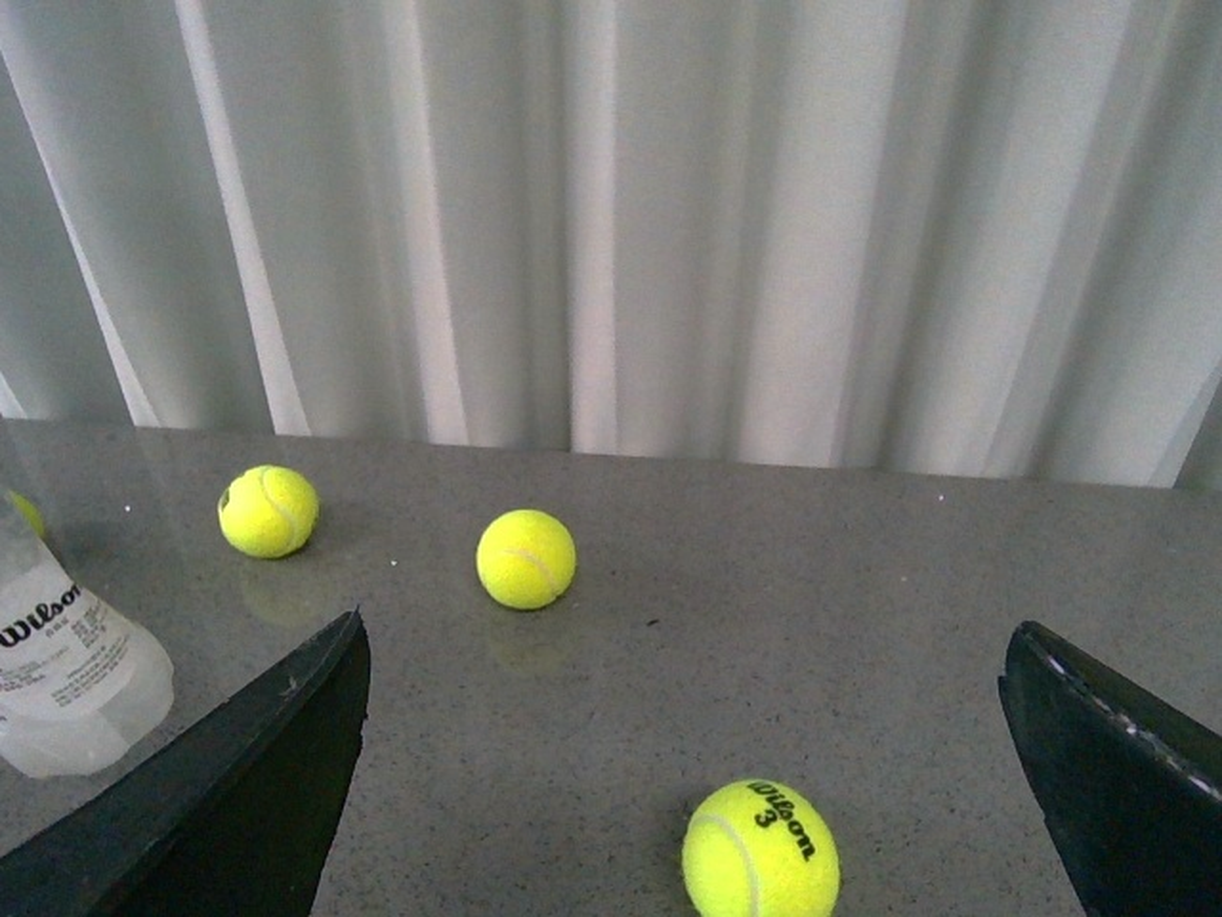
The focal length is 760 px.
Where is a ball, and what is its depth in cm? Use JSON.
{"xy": [760, 858], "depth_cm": 30.8}
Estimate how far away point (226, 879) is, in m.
0.07
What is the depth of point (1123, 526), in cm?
64.0
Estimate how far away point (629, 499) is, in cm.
65.6
